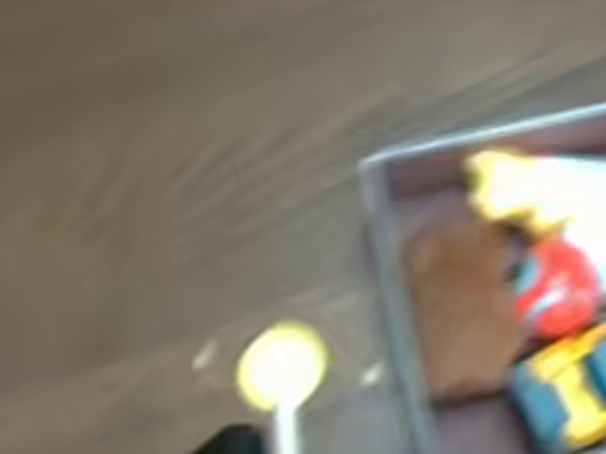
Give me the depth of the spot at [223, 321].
21.9 inches

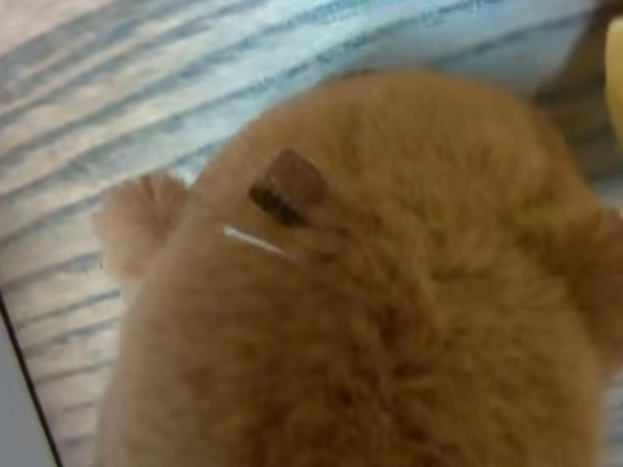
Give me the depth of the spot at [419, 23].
4.2 inches

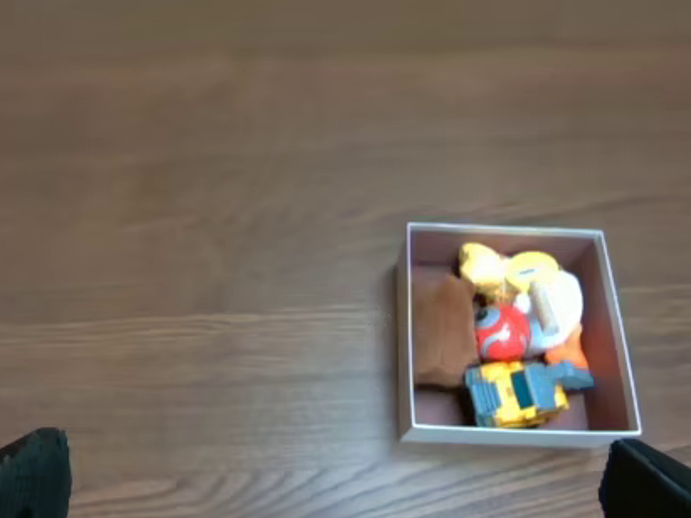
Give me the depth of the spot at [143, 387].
21.1 inches

